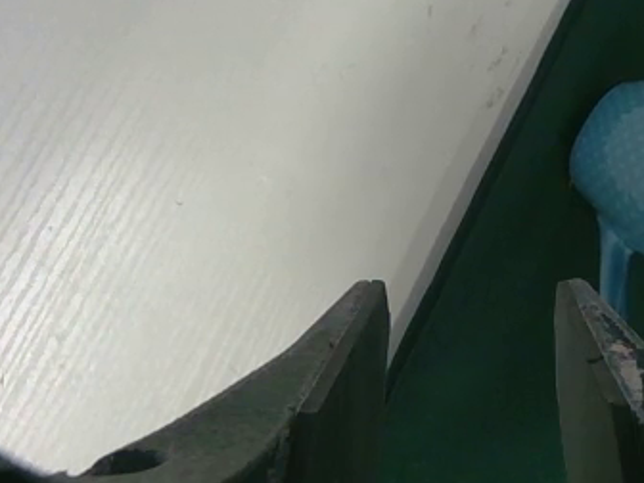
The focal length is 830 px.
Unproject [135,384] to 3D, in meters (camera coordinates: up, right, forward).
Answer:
(-0.051, -0.065, 0.318)

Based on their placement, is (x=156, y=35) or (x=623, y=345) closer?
(x=623, y=345)

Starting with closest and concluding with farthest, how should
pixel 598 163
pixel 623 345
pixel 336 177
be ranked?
pixel 623 345 < pixel 598 163 < pixel 336 177

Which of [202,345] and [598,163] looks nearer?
[598,163]

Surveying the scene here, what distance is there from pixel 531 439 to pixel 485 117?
0.431ft

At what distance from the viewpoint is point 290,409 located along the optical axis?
91 millimetres

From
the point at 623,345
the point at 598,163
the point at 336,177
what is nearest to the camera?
the point at 623,345

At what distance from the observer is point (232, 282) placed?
31.9cm

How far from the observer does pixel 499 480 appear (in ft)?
1.082

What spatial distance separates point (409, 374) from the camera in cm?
32.2

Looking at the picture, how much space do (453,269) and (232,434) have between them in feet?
0.794

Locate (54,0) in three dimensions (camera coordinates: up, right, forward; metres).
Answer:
(0.084, -0.091, 0.305)

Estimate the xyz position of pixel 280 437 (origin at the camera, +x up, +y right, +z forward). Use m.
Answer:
(-0.019, -0.003, 0.082)

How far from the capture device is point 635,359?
0.322 ft

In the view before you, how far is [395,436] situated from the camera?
323mm

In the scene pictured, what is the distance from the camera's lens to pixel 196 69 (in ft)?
1.021

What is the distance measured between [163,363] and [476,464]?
0.125m

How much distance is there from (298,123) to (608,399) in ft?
0.790

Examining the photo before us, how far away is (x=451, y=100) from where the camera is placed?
0.322 m

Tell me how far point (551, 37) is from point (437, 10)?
0.158ft

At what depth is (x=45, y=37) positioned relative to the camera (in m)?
0.305

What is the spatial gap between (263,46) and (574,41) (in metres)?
0.122

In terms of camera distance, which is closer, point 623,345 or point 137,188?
point 623,345
